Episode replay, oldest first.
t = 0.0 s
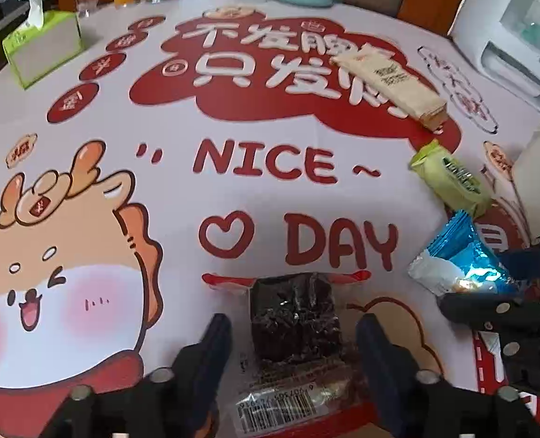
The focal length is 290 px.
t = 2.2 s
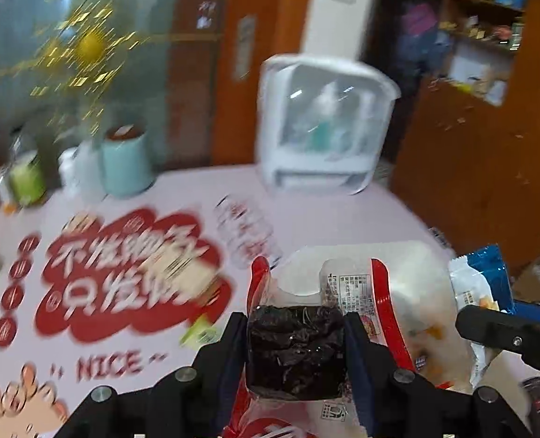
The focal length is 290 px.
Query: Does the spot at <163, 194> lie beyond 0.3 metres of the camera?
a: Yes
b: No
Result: a
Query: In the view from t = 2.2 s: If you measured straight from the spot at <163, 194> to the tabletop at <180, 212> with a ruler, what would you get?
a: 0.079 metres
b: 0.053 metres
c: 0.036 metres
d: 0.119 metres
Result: a
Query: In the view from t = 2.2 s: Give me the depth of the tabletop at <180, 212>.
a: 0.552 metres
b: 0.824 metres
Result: a
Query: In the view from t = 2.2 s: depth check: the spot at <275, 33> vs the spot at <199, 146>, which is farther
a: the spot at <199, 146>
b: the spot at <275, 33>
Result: a
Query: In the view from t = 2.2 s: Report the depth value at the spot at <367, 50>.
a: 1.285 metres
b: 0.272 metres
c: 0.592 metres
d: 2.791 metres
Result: d
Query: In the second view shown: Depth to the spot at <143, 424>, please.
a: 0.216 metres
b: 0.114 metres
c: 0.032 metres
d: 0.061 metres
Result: d
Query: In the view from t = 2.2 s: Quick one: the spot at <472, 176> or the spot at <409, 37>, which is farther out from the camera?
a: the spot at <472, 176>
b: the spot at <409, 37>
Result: b
